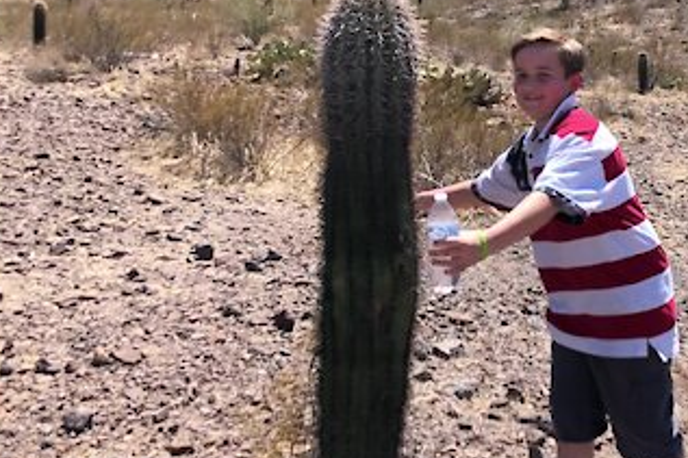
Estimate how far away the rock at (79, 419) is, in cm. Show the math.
Edge pixels: (61, 421), (92, 421)
Actual size ≈ 11.5 cm
Apparent size = 92 - 61 = 31 px
Focal length ≈ 1030 px
Depth = focal length * actual size / apparent size = 1030 * 11.5 / 31 = 382.1 cm
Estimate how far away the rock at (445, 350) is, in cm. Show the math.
Edge pixels: (431, 352), (461, 341)
Actual size ≈ 14.6 cm
Apparent size = sqrt((461 - 431)^2 + (352 - 341)^2) = 32 px
Depth = focal length * actual size / apparent size = 1030 * 14.6 / 32 = 469.9 cm
